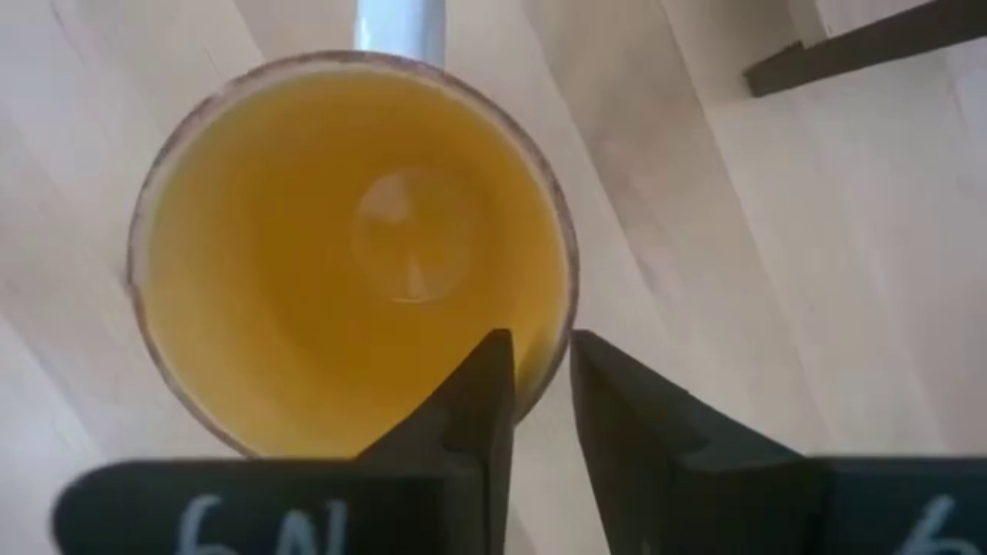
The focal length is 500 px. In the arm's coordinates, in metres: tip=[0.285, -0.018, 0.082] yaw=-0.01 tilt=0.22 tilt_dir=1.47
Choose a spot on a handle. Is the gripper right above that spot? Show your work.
Handle: at (398, 23)
Going straight down, the gripper lands at: (538, 362)
Gap right in the picture ≈ -0.030 m
Gap up in the picture ≈ 0.073 m
Picture right, in the arm's axes = (cos(yaw), sin(yaw)) = (cos(-0.01), sin(-0.01)) = (1.000, -0.010)
Picture up, in the arm's axes = (-sin(yaw), cos(yaw)) = (0.010, 1.000)
Move = gap right × picture right + gap up × picture up = -0.030 × (1.000, -0.010) + 0.073 × (0.010, 1.000) = (-0.029, 0.073) m
Target = tip + move = (0.285, -0.018) + (-0.029, 0.073) = (0.256, 0.055) m
Length of the move = √((-0.029)² + 0.073²) = 0.079 m
Lined up (within 0.02 m)? 0.079 ≥ 0.02, so no
